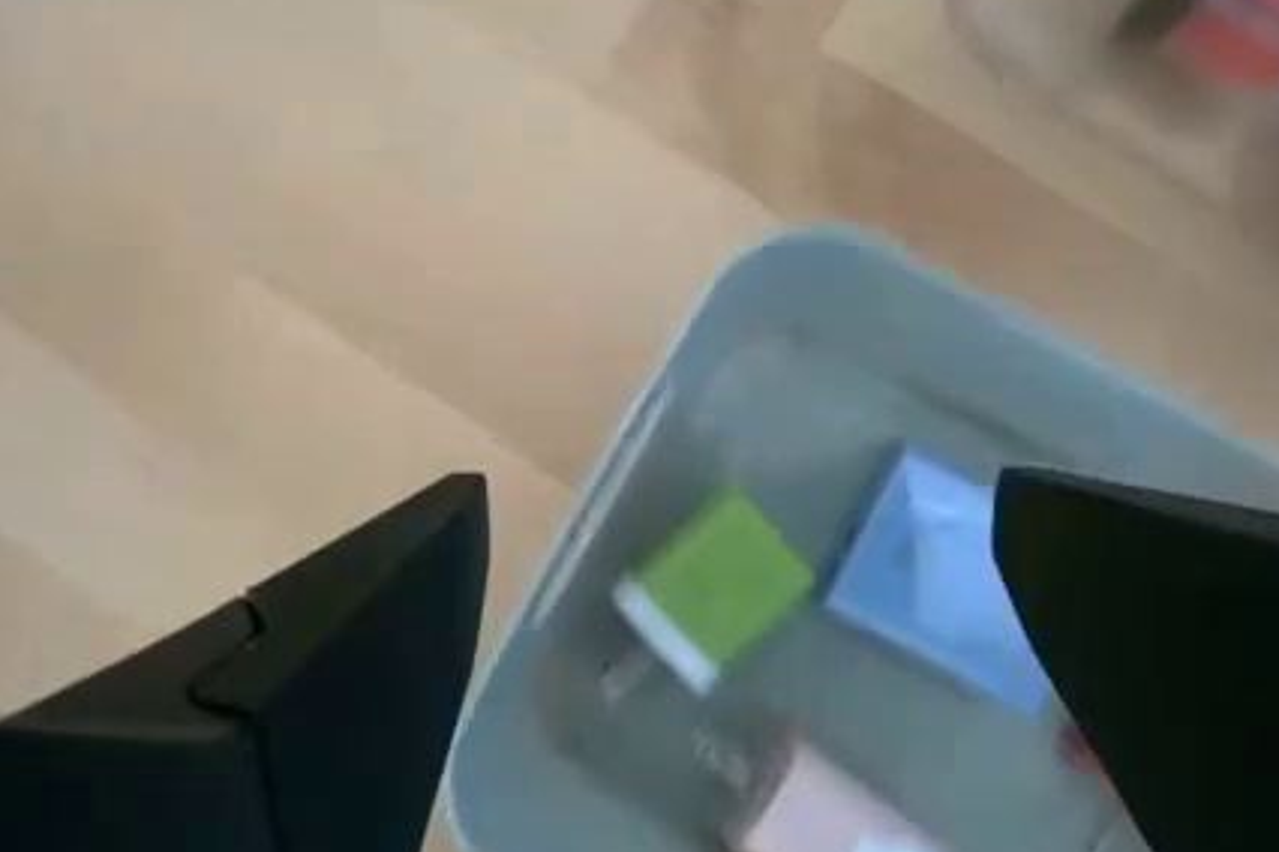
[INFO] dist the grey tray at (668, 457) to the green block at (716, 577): 4.5 cm
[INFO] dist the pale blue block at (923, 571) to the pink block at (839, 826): 6.0 cm
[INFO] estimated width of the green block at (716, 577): 3.9 cm
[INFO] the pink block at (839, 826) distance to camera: 20.5 cm
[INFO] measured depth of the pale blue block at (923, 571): 23.0 cm
